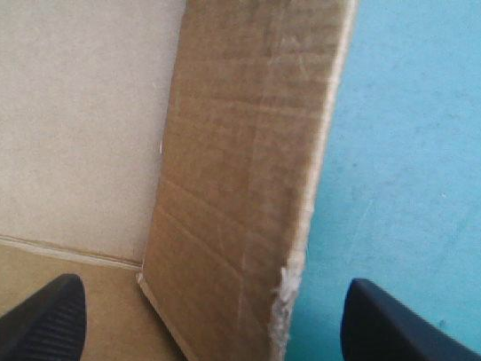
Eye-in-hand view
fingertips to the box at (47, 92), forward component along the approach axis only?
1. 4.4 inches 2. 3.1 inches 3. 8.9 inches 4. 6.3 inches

1

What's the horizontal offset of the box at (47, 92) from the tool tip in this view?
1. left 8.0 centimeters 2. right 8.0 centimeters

1

